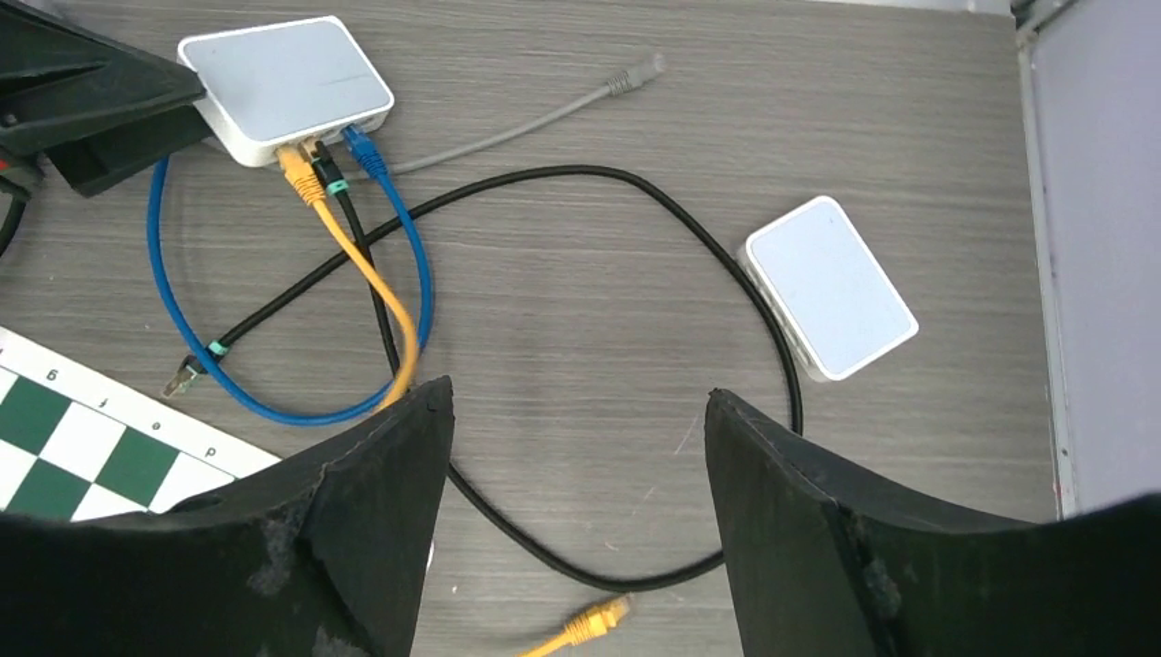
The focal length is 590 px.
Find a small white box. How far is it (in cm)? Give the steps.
Location: (808, 260)
Edges: (781, 217), (870, 360)
Apparent size = sqrt((870 - 781)^2 + (360 - 217)^2) = 168 px
Physical size ≈ 10.4 cm
Distance = focal length * physical size / apparent size = 590 * 10.4 / 168 = 36.5 cm
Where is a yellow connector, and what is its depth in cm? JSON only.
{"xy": [590, 626], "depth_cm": 33.9}
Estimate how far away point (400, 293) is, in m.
0.38
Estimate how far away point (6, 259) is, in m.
0.37
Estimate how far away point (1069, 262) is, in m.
0.40
